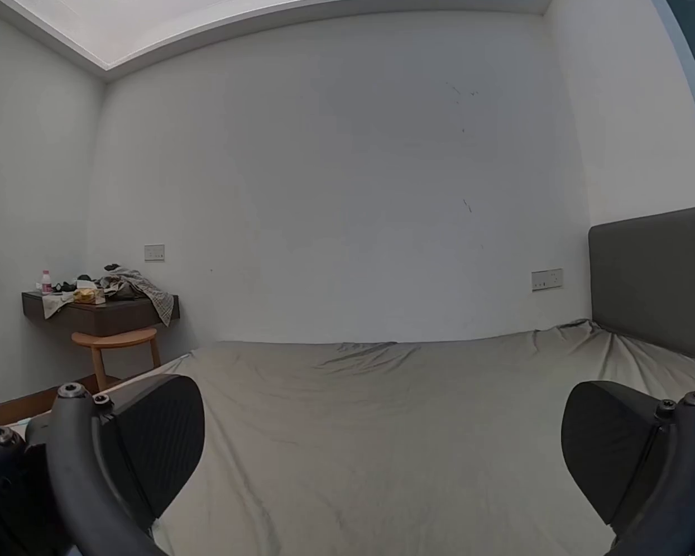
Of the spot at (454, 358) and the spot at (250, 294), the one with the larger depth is the spot at (250, 294).
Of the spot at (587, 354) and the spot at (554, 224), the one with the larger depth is the spot at (554, 224).
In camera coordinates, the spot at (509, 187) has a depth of 1.38 m.
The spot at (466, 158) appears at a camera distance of 1.41 m.
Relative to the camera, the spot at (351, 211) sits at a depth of 1.53 m.
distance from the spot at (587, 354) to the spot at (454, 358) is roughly 0.53 m
